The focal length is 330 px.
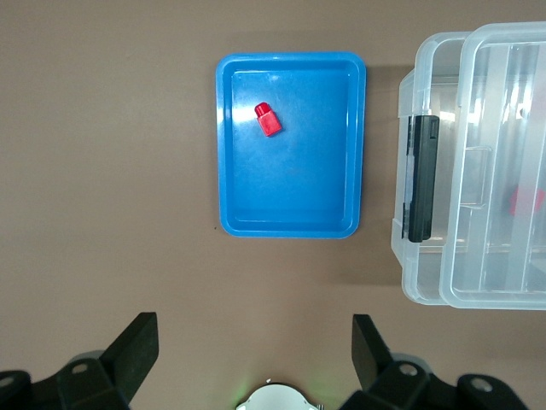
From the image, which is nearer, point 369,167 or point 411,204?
point 411,204

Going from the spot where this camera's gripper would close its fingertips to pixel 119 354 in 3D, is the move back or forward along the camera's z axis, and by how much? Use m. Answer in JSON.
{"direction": "back", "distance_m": 0.048}

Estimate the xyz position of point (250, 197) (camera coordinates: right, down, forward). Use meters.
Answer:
(-0.050, -0.022, 0.652)

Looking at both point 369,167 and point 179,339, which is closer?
point 369,167

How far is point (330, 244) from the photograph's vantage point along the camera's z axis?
2.175ft

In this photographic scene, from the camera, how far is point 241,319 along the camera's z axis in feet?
2.324

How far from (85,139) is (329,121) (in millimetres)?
476

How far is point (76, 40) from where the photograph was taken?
608mm

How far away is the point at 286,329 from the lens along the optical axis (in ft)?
2.320

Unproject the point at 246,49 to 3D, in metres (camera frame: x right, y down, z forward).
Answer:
(-0.054, -0.289, 0.596)

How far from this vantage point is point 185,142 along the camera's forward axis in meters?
0.636

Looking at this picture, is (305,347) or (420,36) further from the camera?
(305,347)

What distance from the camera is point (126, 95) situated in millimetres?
624

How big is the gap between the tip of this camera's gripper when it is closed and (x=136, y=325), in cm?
5.7

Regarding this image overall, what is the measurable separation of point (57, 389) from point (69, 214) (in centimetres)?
68.5

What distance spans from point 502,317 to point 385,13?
638 mm

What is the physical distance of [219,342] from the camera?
0.722m

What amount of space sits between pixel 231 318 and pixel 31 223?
0.464 meters

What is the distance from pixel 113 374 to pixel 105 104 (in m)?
0.635

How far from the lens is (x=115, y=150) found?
64.7 centimetres

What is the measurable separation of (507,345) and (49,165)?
1015mm

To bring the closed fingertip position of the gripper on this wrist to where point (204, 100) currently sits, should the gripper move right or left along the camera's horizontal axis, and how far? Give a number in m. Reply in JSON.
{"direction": "left", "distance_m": 0.124}

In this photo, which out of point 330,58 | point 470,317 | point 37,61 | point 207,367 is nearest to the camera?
point 330,58

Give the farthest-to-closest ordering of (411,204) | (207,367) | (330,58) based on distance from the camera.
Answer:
(207,367) > (330,58) > (411,204)

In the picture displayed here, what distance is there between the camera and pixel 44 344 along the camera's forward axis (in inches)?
29.36

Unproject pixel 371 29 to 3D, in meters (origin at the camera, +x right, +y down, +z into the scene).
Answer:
(0.169, -0.316, 0.578)

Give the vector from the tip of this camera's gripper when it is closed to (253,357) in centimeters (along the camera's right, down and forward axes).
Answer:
(-3.8, 26.5, 56.1)
